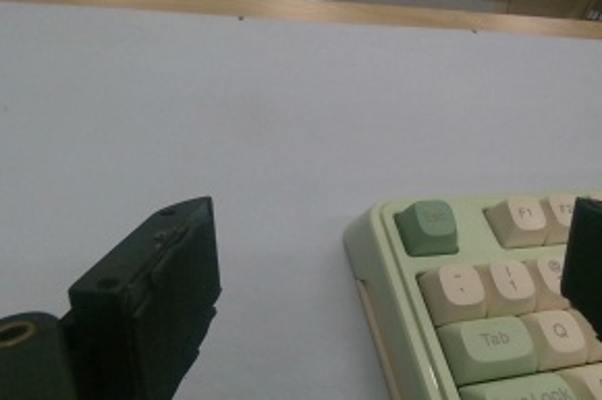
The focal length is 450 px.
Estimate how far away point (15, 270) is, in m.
0.161
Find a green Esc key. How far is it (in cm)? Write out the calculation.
Location: (426, 220)
Edges: (400, 231), (456, 226)
Size in the image = sqrt((456 - 400)^2 + (231 - 226)^2) = 56 px
True size: about 1.9 cm
Depth = focal length * true size / size in the image = 450 * 1.9 / 56 = 15.3 cm
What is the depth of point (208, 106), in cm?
25.0
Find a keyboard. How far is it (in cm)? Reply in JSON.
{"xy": [513, 396], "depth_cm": 12.3}
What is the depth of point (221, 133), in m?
0.235
